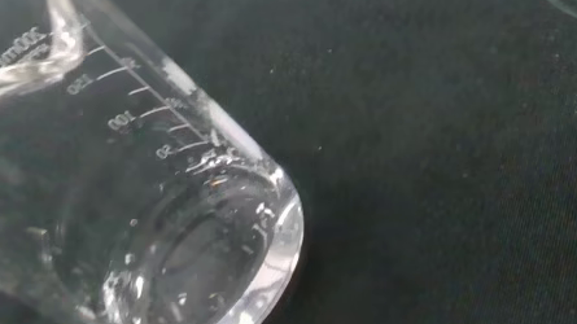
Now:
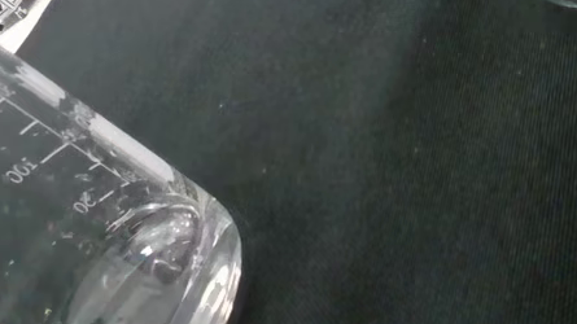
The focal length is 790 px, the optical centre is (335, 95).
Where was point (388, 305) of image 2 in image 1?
[436, 294]
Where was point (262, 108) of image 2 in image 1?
[316, 85]
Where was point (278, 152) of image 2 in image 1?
[332, 133]
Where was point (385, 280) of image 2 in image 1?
[435, 274]
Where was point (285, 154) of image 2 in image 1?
[340, 138]
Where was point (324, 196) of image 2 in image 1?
[379, 186]
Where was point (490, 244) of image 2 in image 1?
[528, 266]
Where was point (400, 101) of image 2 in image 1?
[452, 119]
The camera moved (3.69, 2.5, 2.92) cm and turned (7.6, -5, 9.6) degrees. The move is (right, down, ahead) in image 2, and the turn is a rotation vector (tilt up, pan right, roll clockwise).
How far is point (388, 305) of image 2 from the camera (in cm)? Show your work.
Same point in image 1: (436, 294)
Lens distortion: small
With the camera's turn undone = (436, 294) rotated by (-7.6, 5, -9.6) degrees = (556, 387)
Disparity in x = 556 - 388 = 168 px
Pixels from centre = 556 - 335 = 221 px
Depth = (focal length * move right - pixels from centre * move ahead) / disparity = (790 * 3.69 - 221 * 2.92) / 168 = (2915.1 - 645.32) / 168 = 2269.78 / 168 = 13.5 cm
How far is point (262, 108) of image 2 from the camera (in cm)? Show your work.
Same point in image 1: (316, 85)
Lens distortion: small
With the camera's turn undone = (316, 85) rotated by (-7.6, 5, -9.6) degrees = (392, 187)
Disparity in x = 392 - 262 = 130 px
Pixels from centre = 392 - 335 = 57 px
Depth = (focal length * move right - pixels from centre * move ahead) / disparity = (790 * 3.69 - 57 * 2.92) / 130 = (2915.1 - 166.44) / 130 = 2748.66 / 130 = 21.1 cm
